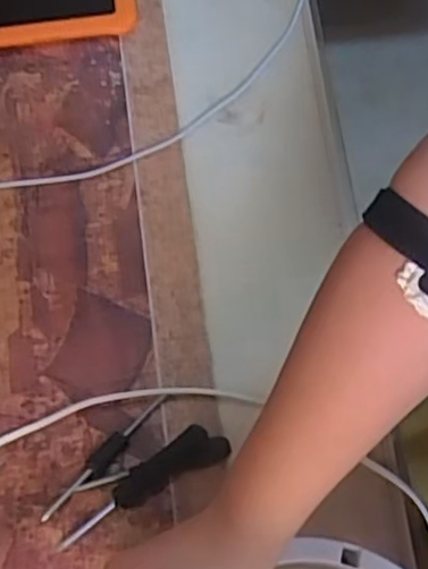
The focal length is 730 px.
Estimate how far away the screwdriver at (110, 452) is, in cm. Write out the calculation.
Edges: (163, 398), (40, 523)
Physical size across the view ≈ 12.6 cm
Size in the image = √((163 − 40)² + (523 − 398)²) = 175 px
Distance from the camera = focal length × physical size / size in the image = 730 × 12.6 / 175 = 52.6 cm
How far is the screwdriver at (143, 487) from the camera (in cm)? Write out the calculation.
Edges: (59, 546), (210, 438)
Physical size across the view ≈ 13.2 cm
Size in the image = √((210 − 59)² + (546 − 438)²) = 186 px
Distance from the camera = focal length × physical size / size in the image = 730 × 13.2 / 186 = 51.8 cm
